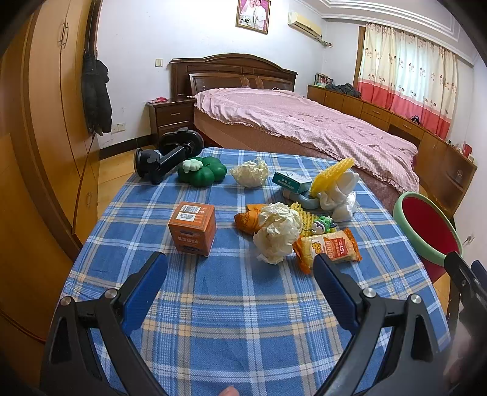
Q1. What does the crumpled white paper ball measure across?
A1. 1.8 inches.

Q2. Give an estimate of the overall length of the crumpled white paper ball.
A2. 2.6 inches.

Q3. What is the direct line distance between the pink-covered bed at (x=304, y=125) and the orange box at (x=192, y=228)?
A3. 41.8 inches.

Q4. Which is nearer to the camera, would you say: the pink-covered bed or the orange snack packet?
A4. The orange snack packet.

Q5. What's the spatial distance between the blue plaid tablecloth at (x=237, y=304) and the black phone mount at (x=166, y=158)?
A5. 11.3 inches.

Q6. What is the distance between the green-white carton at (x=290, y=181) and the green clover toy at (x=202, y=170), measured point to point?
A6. 6.2 inches.

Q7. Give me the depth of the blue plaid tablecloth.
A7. 6.9 inches.

